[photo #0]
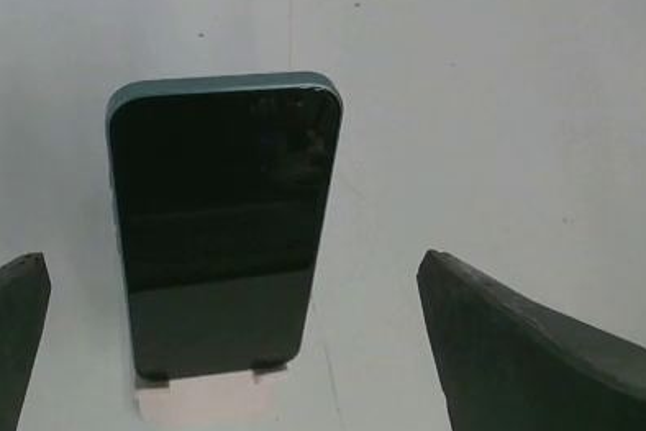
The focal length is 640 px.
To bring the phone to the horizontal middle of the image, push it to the right.
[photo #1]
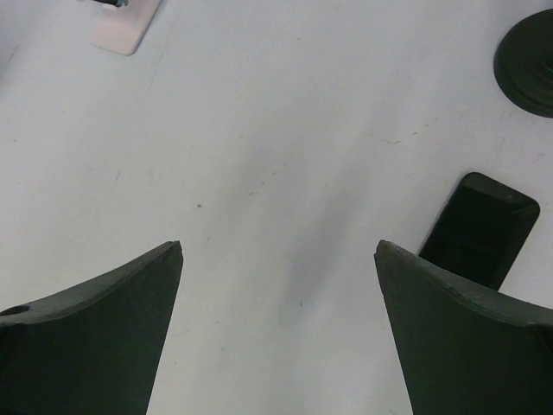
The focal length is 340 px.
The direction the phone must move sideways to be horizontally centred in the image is left.
